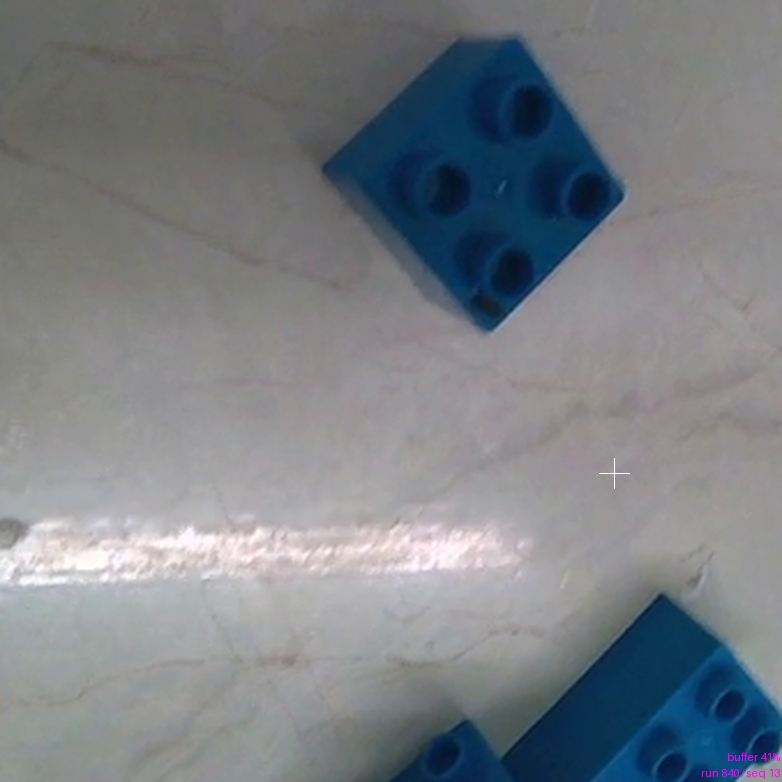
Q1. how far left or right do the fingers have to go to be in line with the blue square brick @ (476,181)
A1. right by 1.0 centimeters

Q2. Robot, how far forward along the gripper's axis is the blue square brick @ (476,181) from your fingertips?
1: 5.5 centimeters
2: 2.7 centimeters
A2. 1

